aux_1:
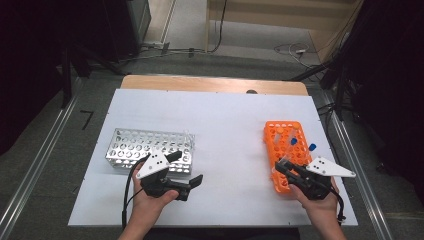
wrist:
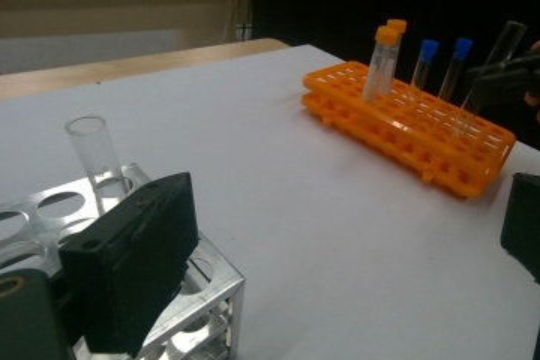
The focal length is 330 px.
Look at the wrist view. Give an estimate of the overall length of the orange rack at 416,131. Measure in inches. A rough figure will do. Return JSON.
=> {"value_in": 9}
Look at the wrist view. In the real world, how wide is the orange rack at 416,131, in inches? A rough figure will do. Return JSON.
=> {"value_in": 3}
